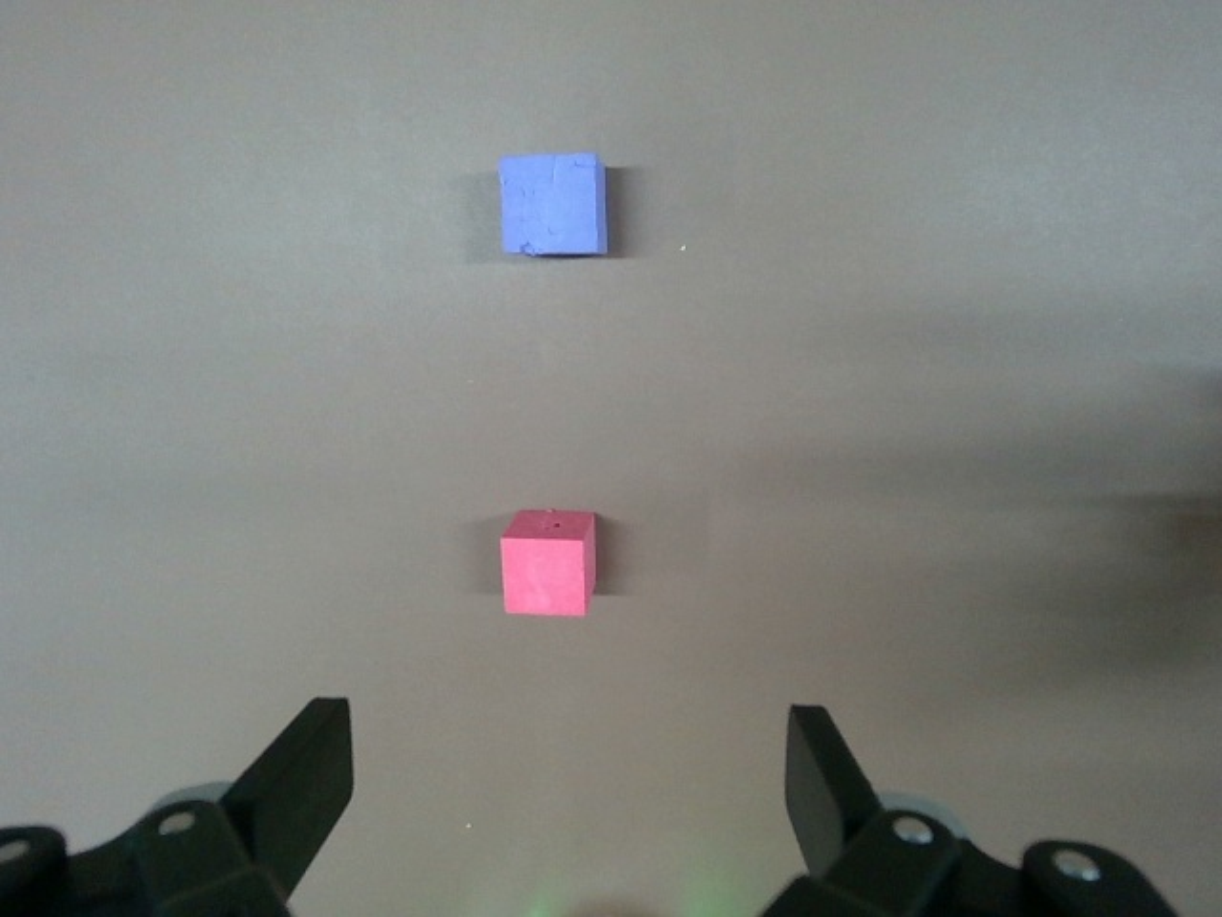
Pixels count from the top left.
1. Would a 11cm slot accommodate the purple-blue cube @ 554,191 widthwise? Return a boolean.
true
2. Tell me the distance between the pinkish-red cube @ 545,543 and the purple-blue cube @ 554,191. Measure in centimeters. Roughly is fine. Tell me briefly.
About 23cm apart.
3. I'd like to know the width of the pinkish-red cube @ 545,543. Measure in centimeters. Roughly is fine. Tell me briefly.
Something like 7cm.
